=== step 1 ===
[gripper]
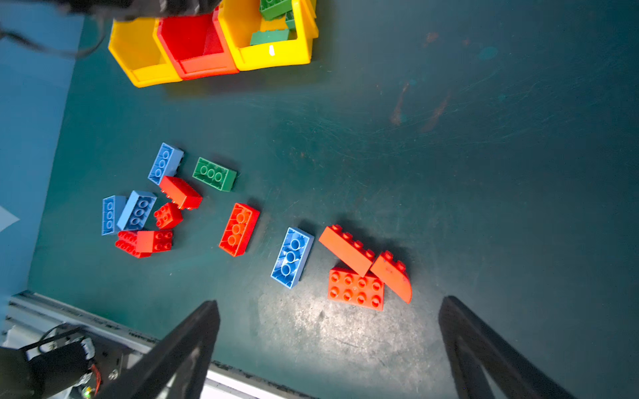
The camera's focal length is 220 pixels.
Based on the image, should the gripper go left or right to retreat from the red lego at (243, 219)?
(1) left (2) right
(2) right
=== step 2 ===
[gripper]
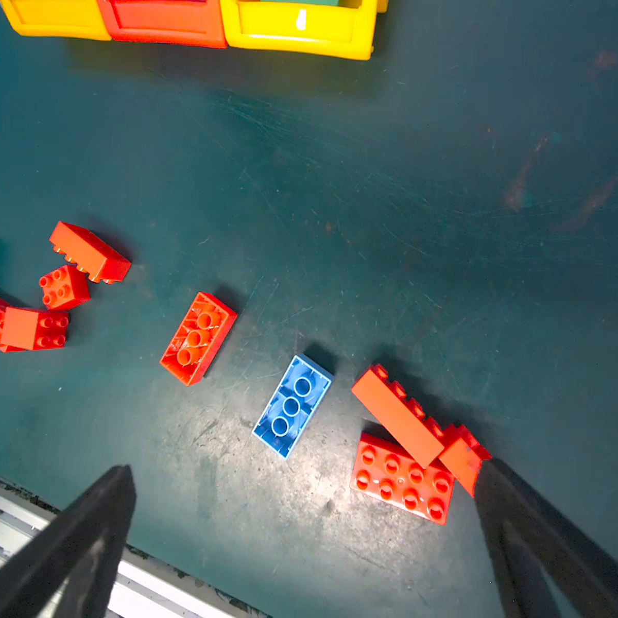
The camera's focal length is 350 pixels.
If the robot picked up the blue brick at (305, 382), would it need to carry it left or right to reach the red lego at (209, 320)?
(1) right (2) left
(2) left
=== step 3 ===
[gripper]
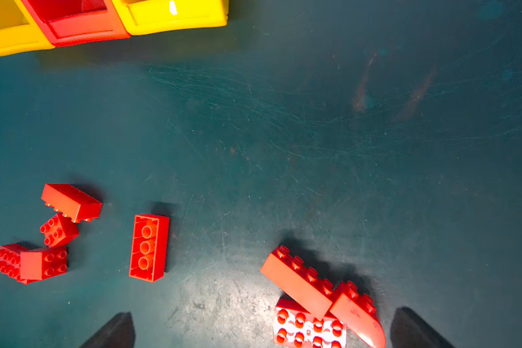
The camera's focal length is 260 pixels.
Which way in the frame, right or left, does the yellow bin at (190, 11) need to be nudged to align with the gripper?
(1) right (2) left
(1) right
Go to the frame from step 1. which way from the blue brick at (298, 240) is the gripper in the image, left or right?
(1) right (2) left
(1) right
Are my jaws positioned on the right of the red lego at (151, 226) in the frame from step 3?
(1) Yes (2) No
(1) Yes
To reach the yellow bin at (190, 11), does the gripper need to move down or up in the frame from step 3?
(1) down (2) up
(2) up
